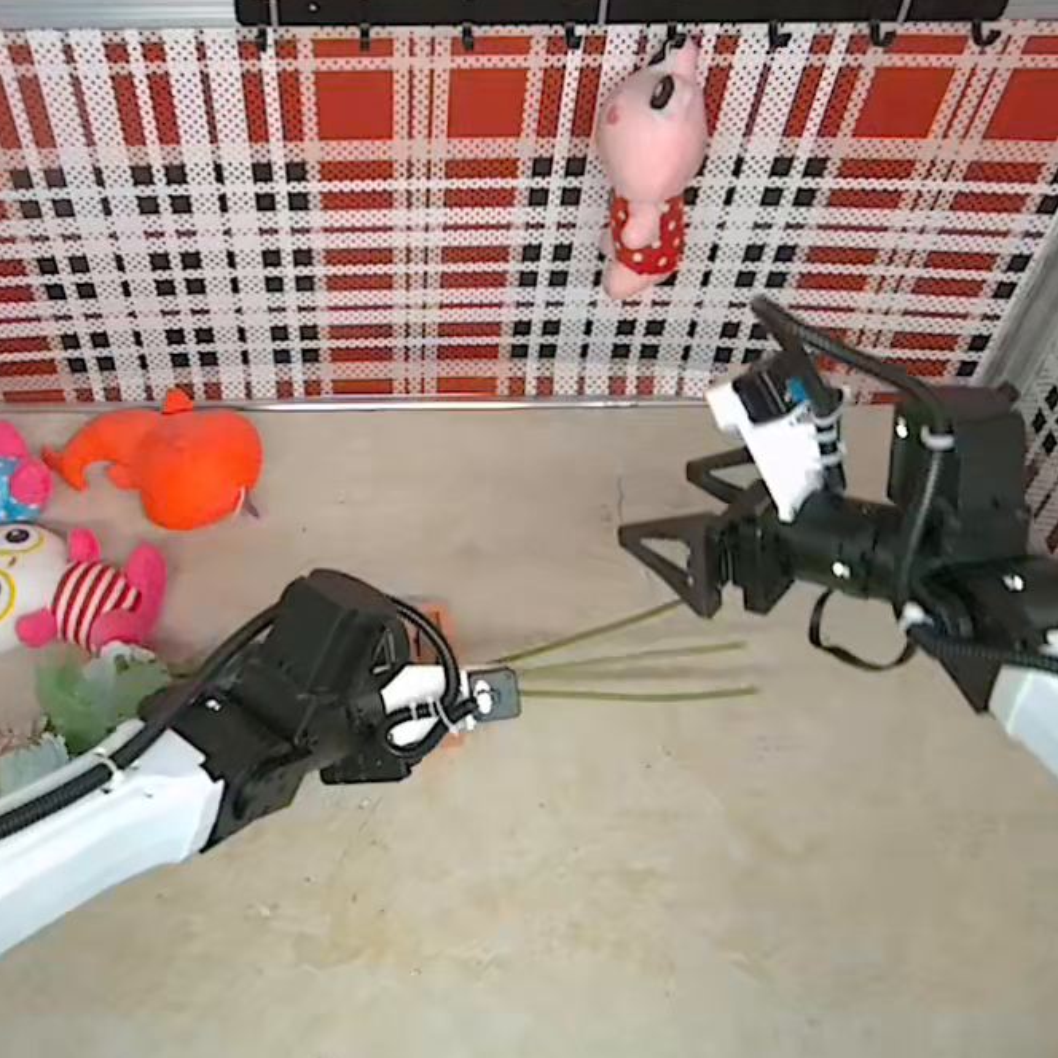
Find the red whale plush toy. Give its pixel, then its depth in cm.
(188, 464), 109.8 cm
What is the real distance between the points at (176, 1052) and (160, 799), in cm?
36.8
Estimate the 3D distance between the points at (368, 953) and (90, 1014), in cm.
21.0
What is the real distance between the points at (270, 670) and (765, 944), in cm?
48.0
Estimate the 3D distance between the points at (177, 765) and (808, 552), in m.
0.39
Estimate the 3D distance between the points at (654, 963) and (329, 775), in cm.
30.0
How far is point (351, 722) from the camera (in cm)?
73.1
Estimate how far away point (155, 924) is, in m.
0.89
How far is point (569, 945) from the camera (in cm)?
88.1
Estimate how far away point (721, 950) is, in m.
0.88
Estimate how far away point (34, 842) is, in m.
0.51
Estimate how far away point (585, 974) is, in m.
0.88
